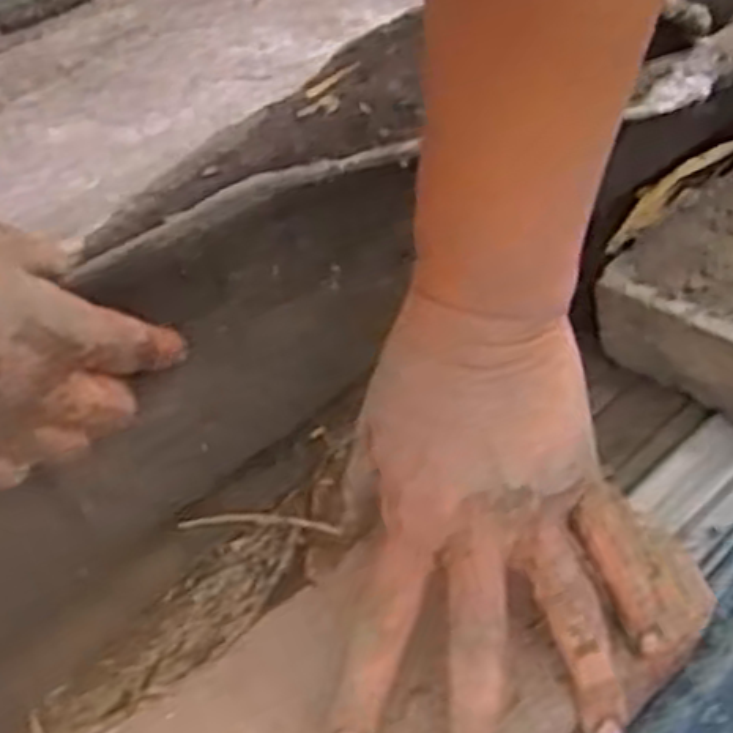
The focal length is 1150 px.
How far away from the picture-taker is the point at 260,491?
21.25 inches

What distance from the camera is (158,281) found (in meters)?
0.467

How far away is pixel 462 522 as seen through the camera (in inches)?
15.56

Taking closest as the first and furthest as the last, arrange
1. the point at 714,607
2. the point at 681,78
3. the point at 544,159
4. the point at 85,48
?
the point at 544,159, the point at 714,607, the point at 681,78, the point at 85,48

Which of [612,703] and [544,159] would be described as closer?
[544,159]

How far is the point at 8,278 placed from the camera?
0.388m

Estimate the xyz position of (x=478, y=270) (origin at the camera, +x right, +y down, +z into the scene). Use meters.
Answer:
(0.035, -0.030, 0.361)

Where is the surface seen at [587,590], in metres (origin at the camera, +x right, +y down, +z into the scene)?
(0.075, 0.076, 0.391)

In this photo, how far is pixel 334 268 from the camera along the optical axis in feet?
1.650

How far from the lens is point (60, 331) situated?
39.5cm

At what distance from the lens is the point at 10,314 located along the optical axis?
1.252 ft

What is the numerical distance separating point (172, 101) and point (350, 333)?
0.234m

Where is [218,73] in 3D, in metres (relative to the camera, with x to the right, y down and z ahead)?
(-0.087, -0.173, 0.684)

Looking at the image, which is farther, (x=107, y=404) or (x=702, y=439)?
(x=702, y=439)

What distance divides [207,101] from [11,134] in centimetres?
10.8

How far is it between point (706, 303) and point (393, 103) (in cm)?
16.7

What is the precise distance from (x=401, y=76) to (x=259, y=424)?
165 mm

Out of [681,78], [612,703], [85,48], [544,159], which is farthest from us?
[85,48]

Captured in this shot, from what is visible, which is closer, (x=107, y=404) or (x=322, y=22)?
(x=107, y=404)

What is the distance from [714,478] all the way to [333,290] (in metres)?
0.189

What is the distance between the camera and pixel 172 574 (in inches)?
20.20

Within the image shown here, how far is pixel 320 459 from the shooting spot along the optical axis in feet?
1.793

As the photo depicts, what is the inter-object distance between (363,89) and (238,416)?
0.496 feet
